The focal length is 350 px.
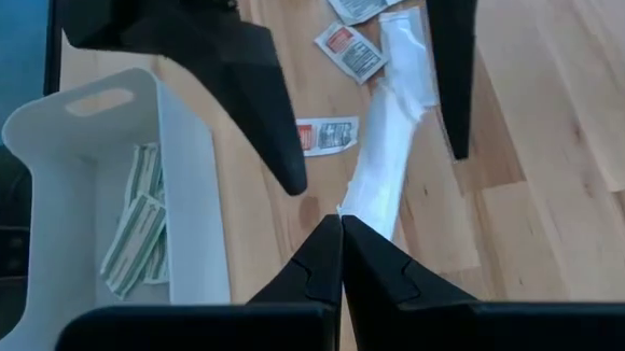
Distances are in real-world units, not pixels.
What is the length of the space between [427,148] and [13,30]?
2209 mm

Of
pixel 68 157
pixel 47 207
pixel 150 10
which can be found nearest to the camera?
pixel 150 10

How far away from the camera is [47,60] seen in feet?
1.267

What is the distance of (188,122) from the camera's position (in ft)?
0.883

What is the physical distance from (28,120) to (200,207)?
0.153 metres

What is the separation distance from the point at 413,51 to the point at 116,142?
0.272 m

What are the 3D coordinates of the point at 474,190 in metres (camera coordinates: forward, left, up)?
(0.243, -0.113, -0.010)

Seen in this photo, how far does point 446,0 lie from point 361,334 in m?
0.087

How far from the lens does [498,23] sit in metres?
0.264

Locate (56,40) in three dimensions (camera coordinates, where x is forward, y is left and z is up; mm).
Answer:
(390, 293, 155)

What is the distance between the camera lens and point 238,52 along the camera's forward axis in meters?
0.129

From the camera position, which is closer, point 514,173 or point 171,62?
point 514,173

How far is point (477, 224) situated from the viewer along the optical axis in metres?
0.238

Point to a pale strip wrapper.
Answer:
(390, 157)

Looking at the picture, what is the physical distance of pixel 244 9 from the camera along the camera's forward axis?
330 millimetres

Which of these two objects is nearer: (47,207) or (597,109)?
(597,109)

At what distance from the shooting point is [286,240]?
27.0 cm

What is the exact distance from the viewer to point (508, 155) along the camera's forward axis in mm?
242
